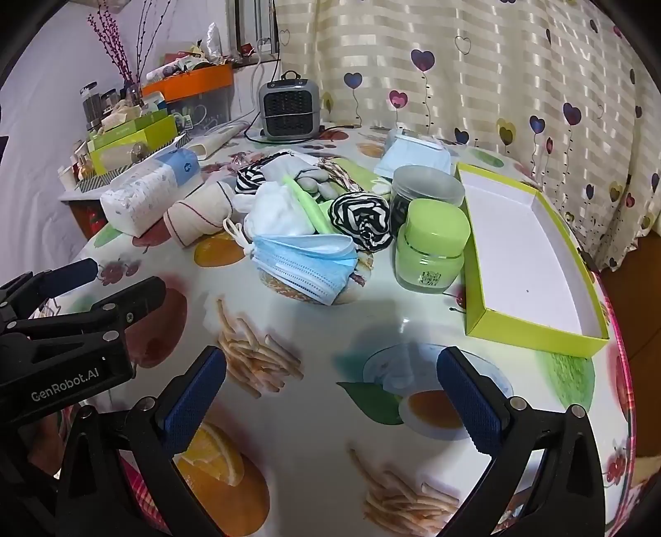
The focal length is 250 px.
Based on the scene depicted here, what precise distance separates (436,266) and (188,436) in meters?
0.17

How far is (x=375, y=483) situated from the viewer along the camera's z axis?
0.10 meters

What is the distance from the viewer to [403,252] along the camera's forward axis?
7.23 inches

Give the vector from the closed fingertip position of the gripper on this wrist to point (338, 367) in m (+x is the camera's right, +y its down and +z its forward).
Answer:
(0.005, 0.022, 0.028)

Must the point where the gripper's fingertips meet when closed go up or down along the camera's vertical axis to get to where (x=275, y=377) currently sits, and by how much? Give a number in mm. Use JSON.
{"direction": "down", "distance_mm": 28}

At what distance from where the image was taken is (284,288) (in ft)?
0.67

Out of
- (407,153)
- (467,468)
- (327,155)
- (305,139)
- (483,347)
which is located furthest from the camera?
(305,139)

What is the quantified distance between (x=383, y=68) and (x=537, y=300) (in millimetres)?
623

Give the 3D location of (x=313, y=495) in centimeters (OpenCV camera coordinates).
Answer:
(-0.8, 11.9, 10.0)

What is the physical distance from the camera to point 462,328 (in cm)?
17.4

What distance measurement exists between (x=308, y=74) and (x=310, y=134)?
248 mm

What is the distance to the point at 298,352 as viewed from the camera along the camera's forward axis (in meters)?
0.16

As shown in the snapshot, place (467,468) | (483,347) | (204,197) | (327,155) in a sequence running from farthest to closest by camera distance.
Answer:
1. (327,155)
2. (204,197)
3. (483,347)
4. (467,468)

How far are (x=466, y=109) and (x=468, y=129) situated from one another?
0.06 meters

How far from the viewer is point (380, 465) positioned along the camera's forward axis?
0.11 metres

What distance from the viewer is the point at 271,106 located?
0.41m

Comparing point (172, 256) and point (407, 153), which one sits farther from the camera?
point (407, 153)

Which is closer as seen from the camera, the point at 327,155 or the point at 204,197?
the point at 204,197

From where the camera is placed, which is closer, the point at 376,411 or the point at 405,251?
the point at 376,411

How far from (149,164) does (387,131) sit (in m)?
0.53

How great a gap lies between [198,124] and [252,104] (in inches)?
7.39

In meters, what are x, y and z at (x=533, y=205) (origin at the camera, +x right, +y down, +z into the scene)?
(0.329, -0.115, 0.299)

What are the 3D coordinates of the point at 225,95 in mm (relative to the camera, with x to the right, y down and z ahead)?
(-338, -597, 626)

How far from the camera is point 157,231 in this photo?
0.27 m

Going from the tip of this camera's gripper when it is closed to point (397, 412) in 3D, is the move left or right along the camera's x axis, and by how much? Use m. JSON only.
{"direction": "right", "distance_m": 0.040}

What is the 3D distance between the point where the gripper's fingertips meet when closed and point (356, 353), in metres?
0.04

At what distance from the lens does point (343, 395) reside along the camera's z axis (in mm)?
144
